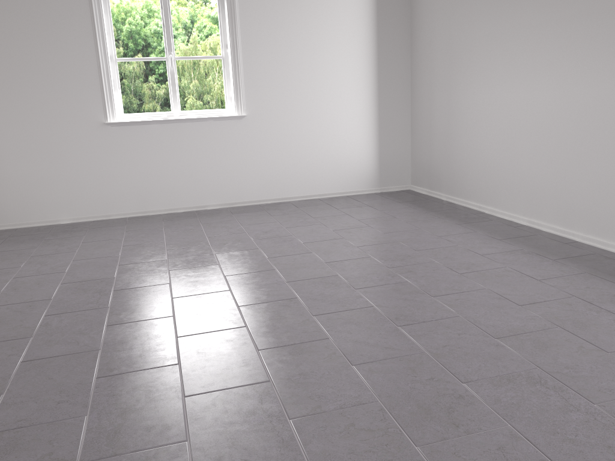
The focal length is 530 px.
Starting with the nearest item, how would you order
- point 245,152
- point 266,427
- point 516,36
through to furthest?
point 266,427 < point 516,36 < point 245,152

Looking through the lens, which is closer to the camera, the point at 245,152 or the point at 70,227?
the point at 70,227

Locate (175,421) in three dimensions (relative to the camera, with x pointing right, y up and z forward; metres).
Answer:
(-0.41, -0.60, 1.67)

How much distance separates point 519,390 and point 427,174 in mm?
3709

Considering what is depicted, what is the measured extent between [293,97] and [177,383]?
3680 mm

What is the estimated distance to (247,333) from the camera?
228cm

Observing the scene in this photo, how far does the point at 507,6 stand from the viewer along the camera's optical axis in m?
3.85

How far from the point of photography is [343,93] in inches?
205

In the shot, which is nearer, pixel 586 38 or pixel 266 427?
pixel 266 427

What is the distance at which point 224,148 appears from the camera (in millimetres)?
5003

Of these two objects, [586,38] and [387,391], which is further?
[586,38]

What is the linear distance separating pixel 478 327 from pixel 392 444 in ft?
2.93

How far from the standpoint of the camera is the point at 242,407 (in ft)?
5.65

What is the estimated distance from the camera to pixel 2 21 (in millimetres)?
4296

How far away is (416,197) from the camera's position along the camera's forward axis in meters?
5.18

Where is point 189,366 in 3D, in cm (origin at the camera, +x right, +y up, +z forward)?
(-45, -51, 201)

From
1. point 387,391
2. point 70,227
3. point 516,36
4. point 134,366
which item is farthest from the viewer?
point 70,227

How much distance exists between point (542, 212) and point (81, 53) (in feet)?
12.8

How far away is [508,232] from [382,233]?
877 millimetres

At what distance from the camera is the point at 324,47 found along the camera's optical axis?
506 centimetres

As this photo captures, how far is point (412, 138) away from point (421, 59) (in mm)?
795

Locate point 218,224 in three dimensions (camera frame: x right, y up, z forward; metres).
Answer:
(-0.73, 0.05, 4.42)

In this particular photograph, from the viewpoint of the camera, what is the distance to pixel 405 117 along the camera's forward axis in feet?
17.8
